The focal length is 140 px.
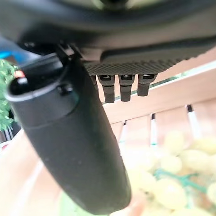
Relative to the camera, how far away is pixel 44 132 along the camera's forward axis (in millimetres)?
72

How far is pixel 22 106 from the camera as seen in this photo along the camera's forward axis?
69 mm

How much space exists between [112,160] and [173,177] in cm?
12.8

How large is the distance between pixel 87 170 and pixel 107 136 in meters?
0.02

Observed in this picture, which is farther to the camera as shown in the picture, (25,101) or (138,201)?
(138,201)

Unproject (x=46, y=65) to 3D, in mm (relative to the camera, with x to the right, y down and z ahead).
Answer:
(-26, -18, 59)

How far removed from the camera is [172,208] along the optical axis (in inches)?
5.63

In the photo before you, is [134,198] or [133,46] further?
[134,198]

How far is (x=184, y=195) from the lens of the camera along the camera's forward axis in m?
0.15

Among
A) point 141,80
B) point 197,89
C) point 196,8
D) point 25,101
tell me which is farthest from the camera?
point 197,89

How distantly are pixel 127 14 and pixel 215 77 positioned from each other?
0.21 meters

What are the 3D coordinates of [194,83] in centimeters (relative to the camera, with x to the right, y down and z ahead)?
(13.5, -3.8, 21.0)

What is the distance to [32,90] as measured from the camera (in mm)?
62

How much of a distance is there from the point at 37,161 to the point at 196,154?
10.81 inches

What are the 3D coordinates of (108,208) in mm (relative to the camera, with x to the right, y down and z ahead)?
(0, 71, 93)

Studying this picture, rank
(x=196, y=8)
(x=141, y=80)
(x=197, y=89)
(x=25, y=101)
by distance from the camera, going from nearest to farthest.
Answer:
(x=196, y=8), (x=25, y=101), (x=141, y=80), (x=197, y=89)

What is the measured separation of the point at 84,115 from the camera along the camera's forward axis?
7.7cm

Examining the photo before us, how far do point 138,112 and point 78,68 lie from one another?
0.21 m

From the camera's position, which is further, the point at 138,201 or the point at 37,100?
the point at 138,201

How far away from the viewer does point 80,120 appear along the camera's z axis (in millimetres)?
75

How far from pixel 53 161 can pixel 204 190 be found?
16.5cm

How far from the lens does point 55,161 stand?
72 mm

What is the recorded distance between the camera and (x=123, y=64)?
0.07m
